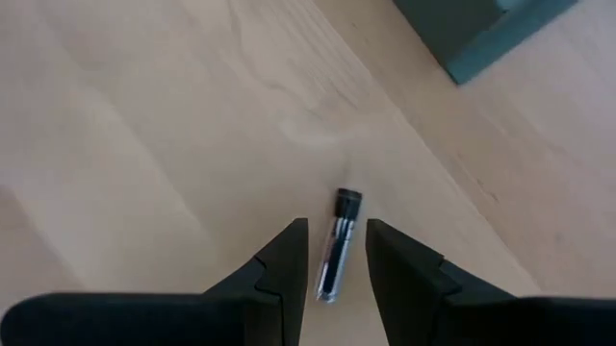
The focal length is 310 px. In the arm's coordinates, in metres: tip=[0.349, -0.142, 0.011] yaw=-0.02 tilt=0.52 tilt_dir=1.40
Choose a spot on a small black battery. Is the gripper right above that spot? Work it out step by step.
Small black battery: pixel (339, 239)
Where the gripper would land: (336, 227)
Error right in the picture: about 0.000 m
Error up in the picture: about -0.005 m
Picture right, in the arm's axes = (cos(yaw), sin(yaw)) = (cos(-0.02), sin(-0.02)) = (1.000, -0.020)
Picture up, in the arm's axes = (-sin(yaw), cos(yaw)) = (0.020, 1.000)
Move = error right * picture right + error up * picture up = 0.000 * (1.000, -0.020) + (-0.005) * (0.020, 1.000) = (0.000, -0.005) m
New position = tip + move = (0.349, -0.142) + (0.000, -0.005) = (0.349, -0.147) m
Length of the move = sqrt(0.000^2 + (-0.005)^2) = 0.005 m
Lined up (within 0.02 m)? 0.005 < 0.02, so yes
